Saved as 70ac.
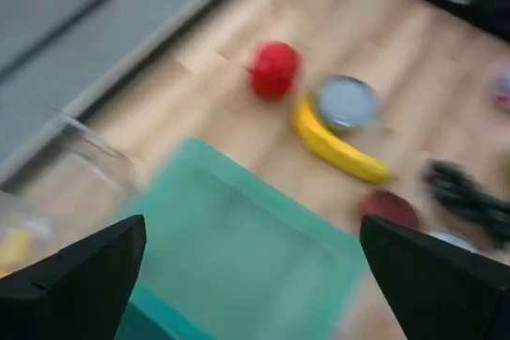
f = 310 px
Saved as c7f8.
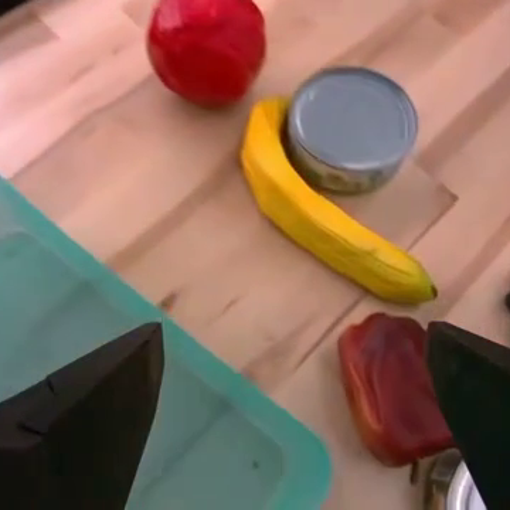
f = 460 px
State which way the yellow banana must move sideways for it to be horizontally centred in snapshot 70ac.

Left

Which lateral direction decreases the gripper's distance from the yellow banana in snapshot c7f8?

Right

